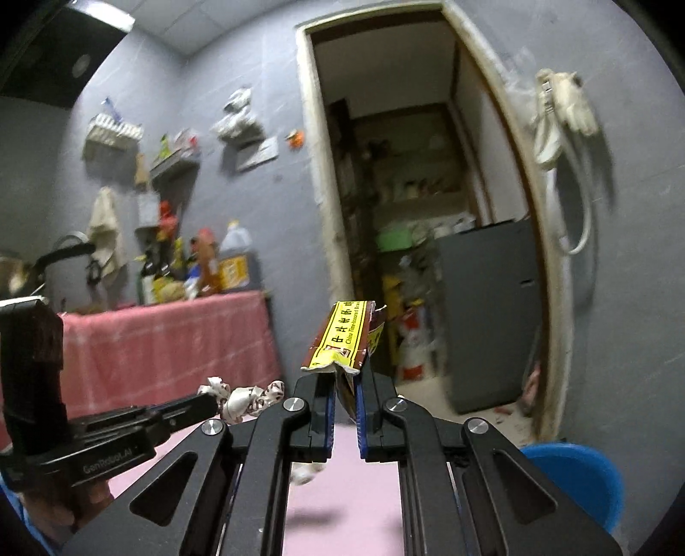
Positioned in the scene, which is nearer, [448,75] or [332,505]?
[332,505]

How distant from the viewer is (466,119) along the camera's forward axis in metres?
1.509

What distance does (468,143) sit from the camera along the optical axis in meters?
1.621

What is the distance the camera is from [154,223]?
2.849 feet

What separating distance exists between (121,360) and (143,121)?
45.70 inches

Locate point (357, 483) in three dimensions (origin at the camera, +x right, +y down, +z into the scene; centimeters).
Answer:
(2.1, 23.6, 24.8)

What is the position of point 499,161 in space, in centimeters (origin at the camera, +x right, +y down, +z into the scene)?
(92.7, -71.7, 120.1)

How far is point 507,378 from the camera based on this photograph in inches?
39.10

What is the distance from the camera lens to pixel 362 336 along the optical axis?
0.388ft

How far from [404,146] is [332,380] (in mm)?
2245

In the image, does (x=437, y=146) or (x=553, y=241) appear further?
(x=437, y=146)

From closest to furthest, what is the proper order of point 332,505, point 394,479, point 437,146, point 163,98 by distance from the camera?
point 332,505 → point 394,479 → point 163,98 → point 437,146

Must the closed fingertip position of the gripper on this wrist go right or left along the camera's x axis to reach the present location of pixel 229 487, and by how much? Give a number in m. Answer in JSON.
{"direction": "left", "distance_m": 0.035}

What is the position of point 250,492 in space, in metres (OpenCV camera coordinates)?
(-0.020, 0.047, 0.044)

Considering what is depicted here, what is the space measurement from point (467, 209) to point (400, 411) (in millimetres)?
2094

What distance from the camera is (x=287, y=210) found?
0.833 m

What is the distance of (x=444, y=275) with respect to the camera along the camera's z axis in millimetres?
1048

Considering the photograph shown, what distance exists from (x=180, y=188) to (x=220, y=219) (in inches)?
13.09

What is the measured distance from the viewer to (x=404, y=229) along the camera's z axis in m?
1.902

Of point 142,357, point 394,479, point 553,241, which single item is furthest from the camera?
point 553,241

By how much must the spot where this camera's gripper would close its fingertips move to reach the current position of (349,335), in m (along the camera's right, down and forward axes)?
(0.003, -0.013, -0.009)

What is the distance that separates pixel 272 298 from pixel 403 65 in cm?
182.8

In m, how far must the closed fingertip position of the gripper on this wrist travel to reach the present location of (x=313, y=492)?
0.239

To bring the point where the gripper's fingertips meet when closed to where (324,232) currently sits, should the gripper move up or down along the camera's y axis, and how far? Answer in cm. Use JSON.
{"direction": "up", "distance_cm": 19.9}

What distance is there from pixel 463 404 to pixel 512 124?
1.204 meters

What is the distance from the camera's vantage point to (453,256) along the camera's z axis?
1.033 metres

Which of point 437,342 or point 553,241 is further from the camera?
point 437,342
